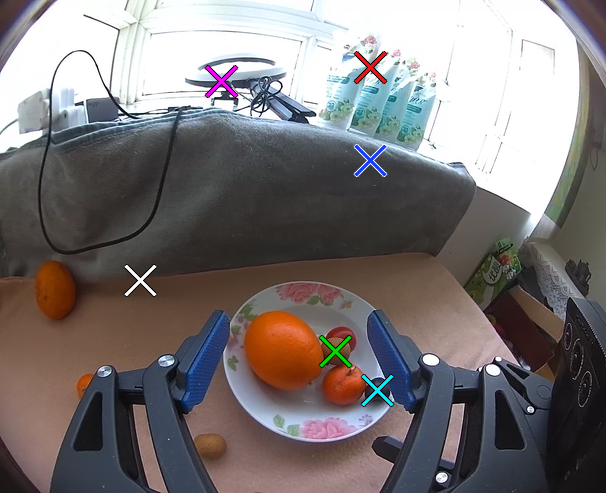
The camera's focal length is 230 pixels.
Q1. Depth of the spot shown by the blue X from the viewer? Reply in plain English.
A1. The distance between the lens and the spot shown by the blue X is 250 mm.

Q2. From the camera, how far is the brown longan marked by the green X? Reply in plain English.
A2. From where the picture was taken, the brown longan marked by the green X is about 197 mm away.

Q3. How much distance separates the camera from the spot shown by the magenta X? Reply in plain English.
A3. Along the camera's viewing axis, the spot shown by the magenta X is 340 mm out.

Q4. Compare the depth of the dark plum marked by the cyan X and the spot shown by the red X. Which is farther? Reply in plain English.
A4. Comparing the dark plum marked by the cyan X with the spot shown by the red X, the object at greater depth is the spot shown by the red X.

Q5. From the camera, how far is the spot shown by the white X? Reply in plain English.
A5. The spot shown by the white X is at a depth of 245 mm.

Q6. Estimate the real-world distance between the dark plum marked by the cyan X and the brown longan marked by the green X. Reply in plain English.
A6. The vector from the dark plum marked by the cyan X to the brown longan marked by the green X has a length of 54 mm.

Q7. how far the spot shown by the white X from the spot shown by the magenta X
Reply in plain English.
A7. The vector from the spot shown by the white X to the spot shown by the magenta X has a length of 378 mm.

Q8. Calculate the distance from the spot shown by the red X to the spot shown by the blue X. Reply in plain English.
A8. The distance from the spot shown by the red X to the spot shown by the blue X is 234 mm.

